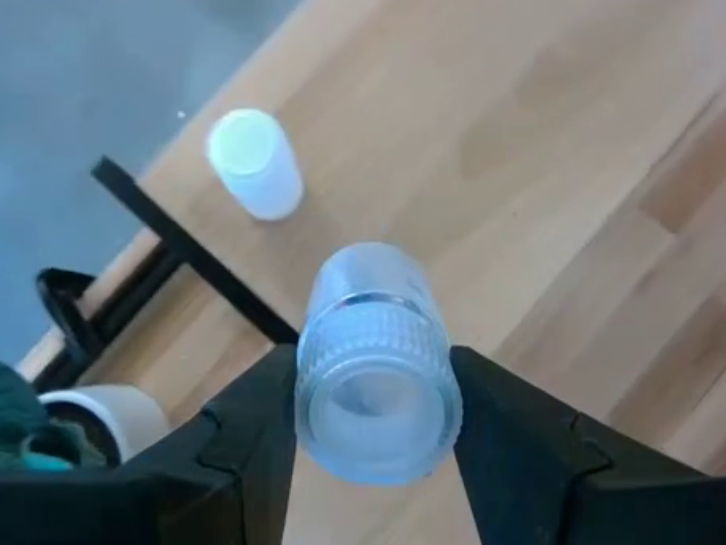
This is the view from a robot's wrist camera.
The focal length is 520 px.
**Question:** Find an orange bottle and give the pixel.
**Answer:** This photo doesn't show any orange bottle.

